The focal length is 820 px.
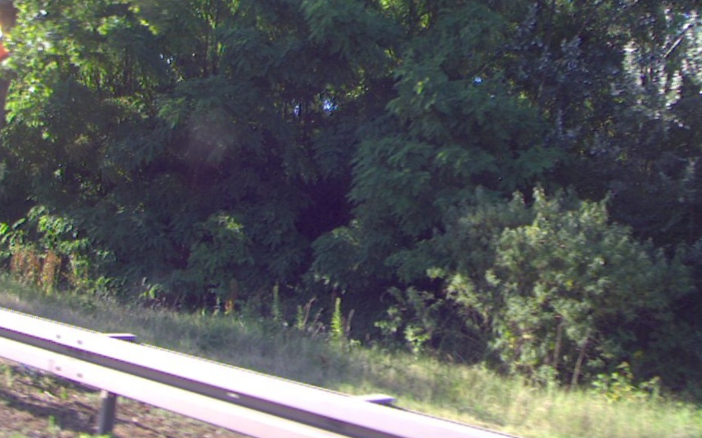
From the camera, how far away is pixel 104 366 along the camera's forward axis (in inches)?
188

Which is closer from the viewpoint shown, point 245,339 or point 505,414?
point 505,414

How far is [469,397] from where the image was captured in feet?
29.9

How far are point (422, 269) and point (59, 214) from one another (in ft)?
27.0

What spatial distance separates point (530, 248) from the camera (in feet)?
35.7

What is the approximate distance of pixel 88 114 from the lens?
1516 cm

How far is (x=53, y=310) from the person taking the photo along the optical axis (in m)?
12.6

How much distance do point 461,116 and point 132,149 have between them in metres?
6.12

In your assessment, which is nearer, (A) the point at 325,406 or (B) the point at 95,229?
(A) the point at 325,406

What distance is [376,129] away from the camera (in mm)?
14213

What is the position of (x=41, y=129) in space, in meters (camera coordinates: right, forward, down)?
(-5.81, 15.13, -1.61)

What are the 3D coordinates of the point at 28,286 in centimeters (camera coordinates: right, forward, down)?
(-642, 1588, 127)

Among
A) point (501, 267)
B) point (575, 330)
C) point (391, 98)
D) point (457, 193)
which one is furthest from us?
point (391, 98)

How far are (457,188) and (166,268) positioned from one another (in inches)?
252

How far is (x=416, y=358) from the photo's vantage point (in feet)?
38.6

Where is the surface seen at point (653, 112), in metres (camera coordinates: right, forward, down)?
(4.28, 11.97, -1.45)

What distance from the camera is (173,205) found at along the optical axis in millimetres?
16753

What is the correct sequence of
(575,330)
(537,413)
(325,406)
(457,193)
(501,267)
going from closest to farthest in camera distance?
(325,406) → (537,413) → (575,330) → (501,267) → (457,193)

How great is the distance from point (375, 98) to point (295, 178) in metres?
2.33

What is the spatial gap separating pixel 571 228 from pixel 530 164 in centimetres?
212

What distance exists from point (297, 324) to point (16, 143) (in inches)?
289

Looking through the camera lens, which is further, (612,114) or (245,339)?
(612,114)

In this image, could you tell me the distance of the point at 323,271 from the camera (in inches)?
602
